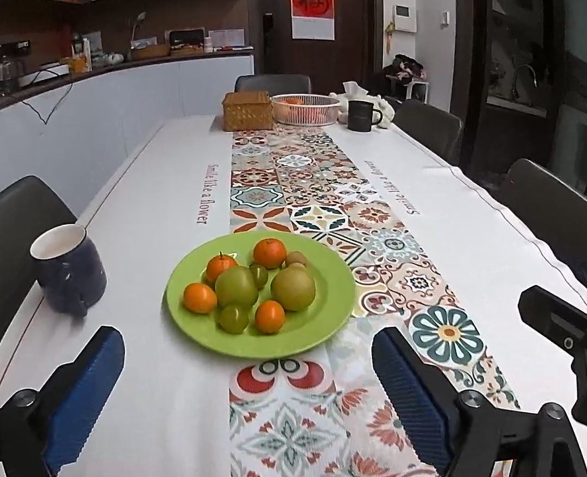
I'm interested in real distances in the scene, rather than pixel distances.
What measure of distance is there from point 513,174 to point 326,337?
60.9 centimetres

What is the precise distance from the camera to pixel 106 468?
194 millimetres

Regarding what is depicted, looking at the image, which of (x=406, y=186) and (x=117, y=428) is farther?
(x=406, y=186)

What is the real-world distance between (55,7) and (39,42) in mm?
255

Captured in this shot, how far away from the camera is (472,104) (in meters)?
1.81

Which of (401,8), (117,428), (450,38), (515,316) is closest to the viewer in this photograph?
(117,428)

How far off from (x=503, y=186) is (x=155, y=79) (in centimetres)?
194.9

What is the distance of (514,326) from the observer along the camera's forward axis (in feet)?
1.15

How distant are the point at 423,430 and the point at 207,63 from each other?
83.66 inches

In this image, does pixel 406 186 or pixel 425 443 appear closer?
pixel 425 443

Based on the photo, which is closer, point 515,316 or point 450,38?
point 515,316

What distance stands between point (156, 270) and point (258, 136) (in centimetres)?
64.3

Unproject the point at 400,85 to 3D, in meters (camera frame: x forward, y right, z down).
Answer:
(2.074, 0.779, -1.061)

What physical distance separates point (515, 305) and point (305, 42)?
242.1 centimetres

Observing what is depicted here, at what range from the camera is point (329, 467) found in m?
0.22

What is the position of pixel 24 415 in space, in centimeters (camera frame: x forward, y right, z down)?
(5.2, -6.4, 4.4)

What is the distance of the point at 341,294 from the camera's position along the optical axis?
0.37 metres

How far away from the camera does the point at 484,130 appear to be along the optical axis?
189.2 cm

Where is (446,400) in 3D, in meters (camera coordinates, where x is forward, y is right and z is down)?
(0.075, 0.042, 0.042)

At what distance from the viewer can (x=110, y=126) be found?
65.08 inches

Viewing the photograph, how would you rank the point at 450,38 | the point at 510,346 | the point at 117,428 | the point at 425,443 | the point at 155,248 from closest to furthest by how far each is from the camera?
the point at 425,443 < the point at 117,428 < the point at 510,346 < the point at 155,248 < the point at 450,38

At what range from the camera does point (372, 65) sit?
7.367ft

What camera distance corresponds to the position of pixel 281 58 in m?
2.26
